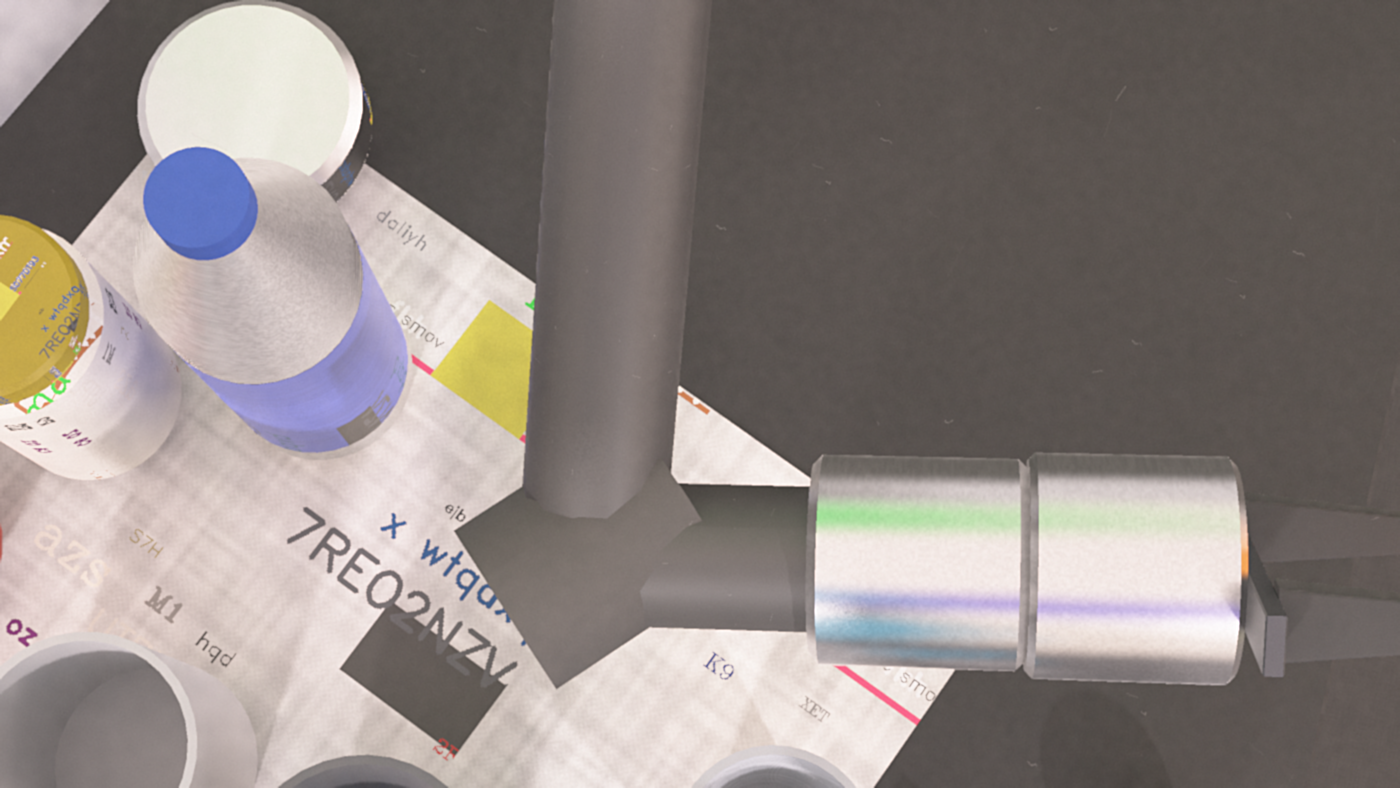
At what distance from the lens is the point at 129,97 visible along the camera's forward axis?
2.719ft

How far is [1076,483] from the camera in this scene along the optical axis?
0.623 metres

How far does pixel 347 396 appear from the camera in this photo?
72.4 centimetres

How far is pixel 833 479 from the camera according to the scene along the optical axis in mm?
634

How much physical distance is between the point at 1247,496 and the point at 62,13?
0.480 m

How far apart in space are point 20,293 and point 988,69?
1.259ft

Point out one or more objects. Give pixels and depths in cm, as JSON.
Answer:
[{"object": "can", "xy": [259, 92], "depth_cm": 79.1}]

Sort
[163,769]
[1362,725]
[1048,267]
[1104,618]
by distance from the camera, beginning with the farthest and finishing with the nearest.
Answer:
1. [1362,725]
2. [1048,267]
3. [163,769]
4. [1104,618]

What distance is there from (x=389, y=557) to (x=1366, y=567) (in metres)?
0.980

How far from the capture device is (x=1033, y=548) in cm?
61.5

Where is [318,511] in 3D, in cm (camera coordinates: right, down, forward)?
(-14.4, 4.4, 79.2)

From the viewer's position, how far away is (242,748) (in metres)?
0.746

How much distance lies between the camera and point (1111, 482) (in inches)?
24.52

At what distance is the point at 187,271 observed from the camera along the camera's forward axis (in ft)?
2.027

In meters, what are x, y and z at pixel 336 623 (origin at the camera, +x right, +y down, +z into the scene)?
(-0.136, 0.086, 0.783)

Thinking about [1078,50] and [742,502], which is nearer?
[742,502]

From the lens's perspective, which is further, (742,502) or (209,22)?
(209,22)

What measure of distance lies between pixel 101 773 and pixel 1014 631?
35.1cm
